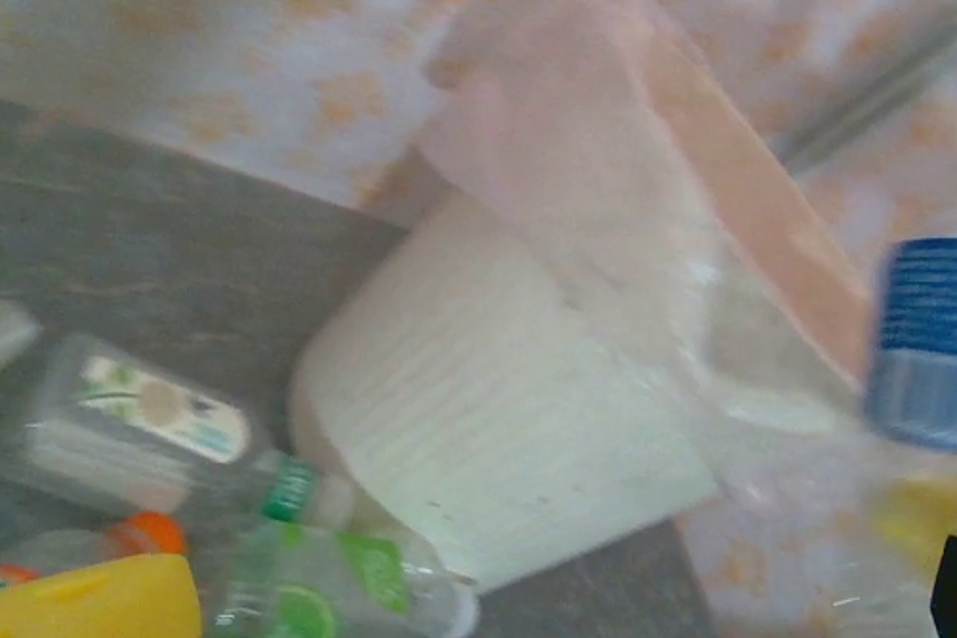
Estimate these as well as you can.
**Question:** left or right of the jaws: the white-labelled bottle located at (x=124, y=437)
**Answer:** left

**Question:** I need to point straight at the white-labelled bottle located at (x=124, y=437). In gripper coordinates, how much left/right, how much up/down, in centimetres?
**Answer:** 19.2 cm to the left, then 12.6 cm down

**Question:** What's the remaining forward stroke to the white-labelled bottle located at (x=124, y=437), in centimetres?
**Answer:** ~19.5 cm

